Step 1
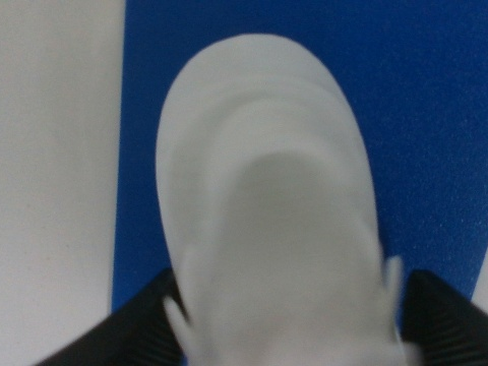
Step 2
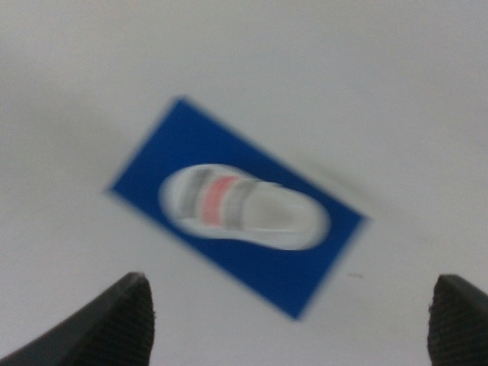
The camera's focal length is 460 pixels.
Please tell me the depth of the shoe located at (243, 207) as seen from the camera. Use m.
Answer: 0.358 m.
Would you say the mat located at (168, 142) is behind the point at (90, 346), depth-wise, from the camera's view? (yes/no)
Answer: Yes.
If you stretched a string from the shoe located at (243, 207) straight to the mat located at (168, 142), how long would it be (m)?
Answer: 0.095 m.
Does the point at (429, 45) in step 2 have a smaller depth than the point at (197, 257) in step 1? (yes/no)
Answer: No.
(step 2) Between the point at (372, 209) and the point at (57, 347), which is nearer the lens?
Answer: The point at (57, 347).
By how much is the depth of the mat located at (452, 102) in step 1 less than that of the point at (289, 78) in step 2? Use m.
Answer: 0.273 m.
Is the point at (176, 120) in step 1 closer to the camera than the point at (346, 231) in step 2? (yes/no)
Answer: Yes.
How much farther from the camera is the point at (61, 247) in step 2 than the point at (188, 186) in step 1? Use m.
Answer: 0.267 m.
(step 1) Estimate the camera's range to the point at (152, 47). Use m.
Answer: 0.132 m.
